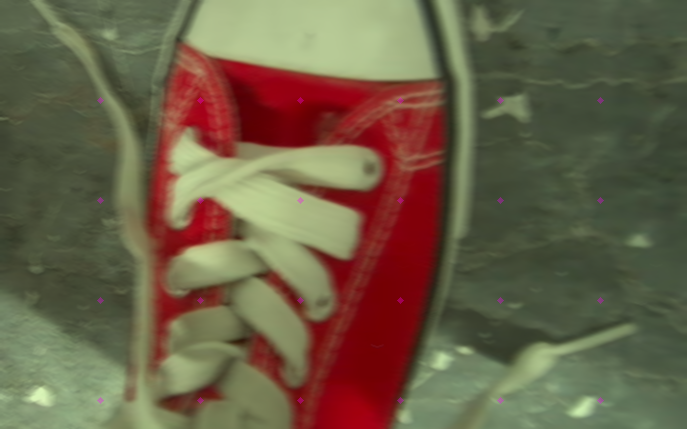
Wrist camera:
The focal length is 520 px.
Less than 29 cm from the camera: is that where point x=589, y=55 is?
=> Yep.
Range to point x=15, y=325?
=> Around 19.5 cm.
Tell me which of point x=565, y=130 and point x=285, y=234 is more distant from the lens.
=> Point x=565, y=130.
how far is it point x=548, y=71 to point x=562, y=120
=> Around 1.4 cm.
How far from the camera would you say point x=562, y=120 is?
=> Around 16.7 cm.
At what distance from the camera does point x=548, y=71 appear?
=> Around 16.7 cm.
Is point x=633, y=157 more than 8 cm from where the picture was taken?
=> Yep.
